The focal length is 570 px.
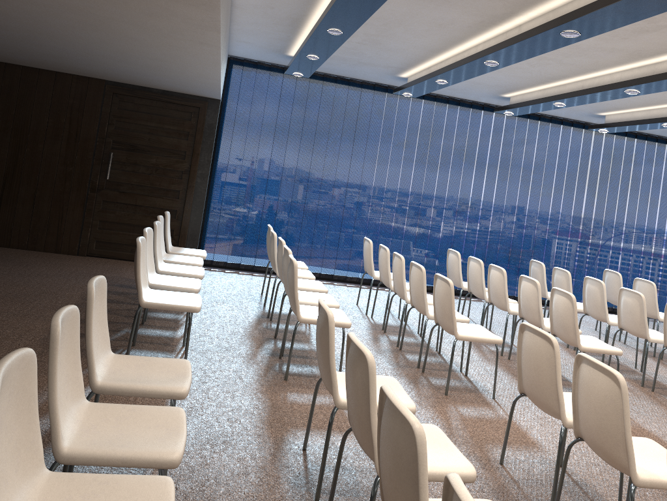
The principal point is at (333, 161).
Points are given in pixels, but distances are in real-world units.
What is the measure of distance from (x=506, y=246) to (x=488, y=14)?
17.7 feet

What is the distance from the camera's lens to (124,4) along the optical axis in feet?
12.1

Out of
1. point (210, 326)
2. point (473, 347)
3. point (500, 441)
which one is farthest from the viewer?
point (473, 347)

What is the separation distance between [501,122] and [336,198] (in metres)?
3.02

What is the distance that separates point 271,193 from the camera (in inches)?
339

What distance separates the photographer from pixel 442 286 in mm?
4725

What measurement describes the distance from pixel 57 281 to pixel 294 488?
4.47 meters

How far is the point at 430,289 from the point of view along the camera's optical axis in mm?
9207

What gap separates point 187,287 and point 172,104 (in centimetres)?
396

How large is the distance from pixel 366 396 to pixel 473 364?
358cm

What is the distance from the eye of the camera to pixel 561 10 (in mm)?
4444

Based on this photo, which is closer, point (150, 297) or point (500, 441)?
point (500, 441)

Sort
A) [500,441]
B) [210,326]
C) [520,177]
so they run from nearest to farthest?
[500,441] → [210,326] → [520,177]

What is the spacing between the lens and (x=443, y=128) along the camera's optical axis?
9.17 metres

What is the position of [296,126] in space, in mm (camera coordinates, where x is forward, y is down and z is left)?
(8684, -537, 570)

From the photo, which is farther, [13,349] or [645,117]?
[645,117]

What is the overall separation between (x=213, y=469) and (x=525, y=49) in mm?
3995

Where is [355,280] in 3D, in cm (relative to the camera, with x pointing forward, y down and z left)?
(887, 183, -35)

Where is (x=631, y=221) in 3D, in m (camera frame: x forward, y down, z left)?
(9.81, 1.02, -5.12)

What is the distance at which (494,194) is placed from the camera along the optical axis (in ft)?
30.7

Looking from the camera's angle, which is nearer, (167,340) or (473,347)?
(167,340)

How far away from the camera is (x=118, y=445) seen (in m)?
2.09

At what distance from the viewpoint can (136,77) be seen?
7.17 metres
